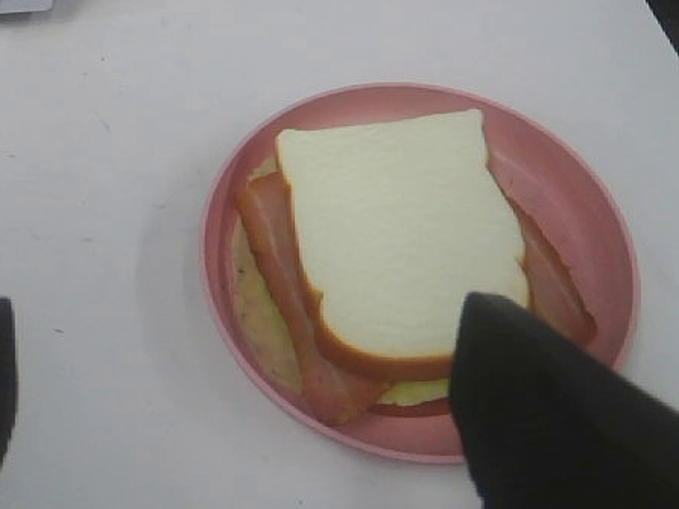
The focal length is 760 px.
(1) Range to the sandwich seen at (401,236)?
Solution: It's 34.9cm away.
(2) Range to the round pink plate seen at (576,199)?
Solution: It's 39.3cm away.
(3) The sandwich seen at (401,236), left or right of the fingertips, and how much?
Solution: 8.2cm to the right, approximately.
